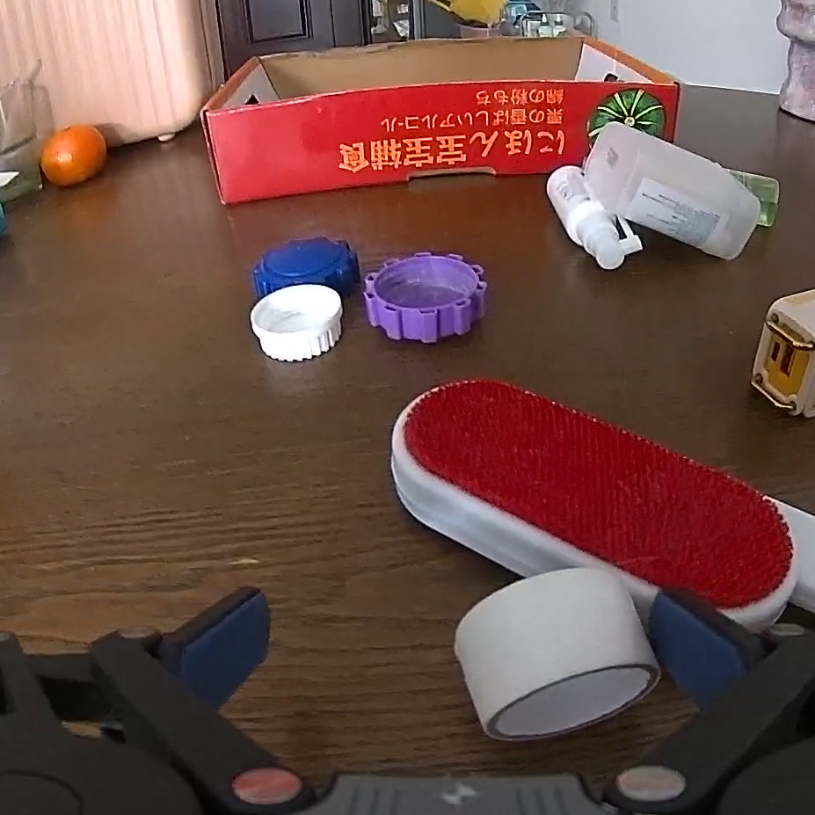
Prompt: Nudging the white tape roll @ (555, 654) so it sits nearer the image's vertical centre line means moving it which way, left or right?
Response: left

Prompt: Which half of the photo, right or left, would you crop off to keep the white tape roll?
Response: left

